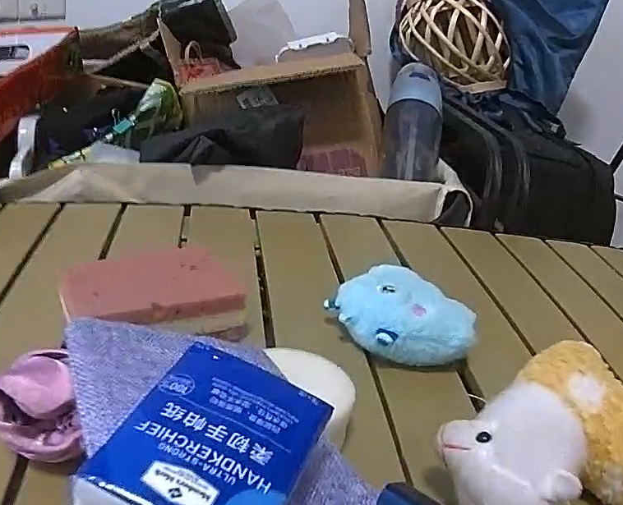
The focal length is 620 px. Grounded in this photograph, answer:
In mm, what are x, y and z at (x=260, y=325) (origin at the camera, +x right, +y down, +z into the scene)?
(-32, 46, 388)

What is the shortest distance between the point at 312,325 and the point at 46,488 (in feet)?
0.677

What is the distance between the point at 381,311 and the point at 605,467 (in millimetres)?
158

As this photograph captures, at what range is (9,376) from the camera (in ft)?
0.750

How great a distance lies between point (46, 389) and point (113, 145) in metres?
0.448

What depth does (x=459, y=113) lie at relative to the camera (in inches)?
29.27

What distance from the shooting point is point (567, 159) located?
0.831 m

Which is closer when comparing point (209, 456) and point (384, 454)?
point (209, 456)

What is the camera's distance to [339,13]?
3.486ft

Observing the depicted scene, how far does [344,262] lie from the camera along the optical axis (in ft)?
1.630

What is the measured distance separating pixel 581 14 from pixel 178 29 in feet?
2.182

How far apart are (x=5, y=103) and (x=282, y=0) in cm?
57.0

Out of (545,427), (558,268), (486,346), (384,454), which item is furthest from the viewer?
(558,268)

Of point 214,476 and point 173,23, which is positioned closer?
point 214,476

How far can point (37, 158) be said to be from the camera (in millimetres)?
662

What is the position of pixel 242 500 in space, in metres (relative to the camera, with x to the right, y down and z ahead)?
(-0.017, 0.067, 0.156)

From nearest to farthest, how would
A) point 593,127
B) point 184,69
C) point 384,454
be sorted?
point 384,454
point 184,69
point 593,127

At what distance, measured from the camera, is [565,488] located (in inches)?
8.79

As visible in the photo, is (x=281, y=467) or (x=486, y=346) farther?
(x=486, y=346)

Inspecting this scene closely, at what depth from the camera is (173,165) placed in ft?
1.971

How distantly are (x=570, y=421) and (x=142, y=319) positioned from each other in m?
0.227

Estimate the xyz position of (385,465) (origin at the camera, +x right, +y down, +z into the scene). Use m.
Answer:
(0.038, 0.100, 0.283)

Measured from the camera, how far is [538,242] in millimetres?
609
